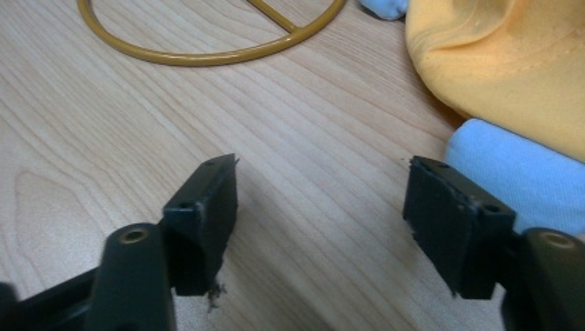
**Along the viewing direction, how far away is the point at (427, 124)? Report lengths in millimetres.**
roughly 129 millimetres

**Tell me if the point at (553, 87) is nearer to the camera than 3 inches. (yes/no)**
no

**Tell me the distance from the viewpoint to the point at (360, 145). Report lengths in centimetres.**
roughly 12.3 centimetres

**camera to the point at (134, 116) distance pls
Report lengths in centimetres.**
roughly 13.0 centimetres

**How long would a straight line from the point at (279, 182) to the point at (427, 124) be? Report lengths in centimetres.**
roughly 6.9 centimetres

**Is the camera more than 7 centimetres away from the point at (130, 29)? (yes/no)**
yes

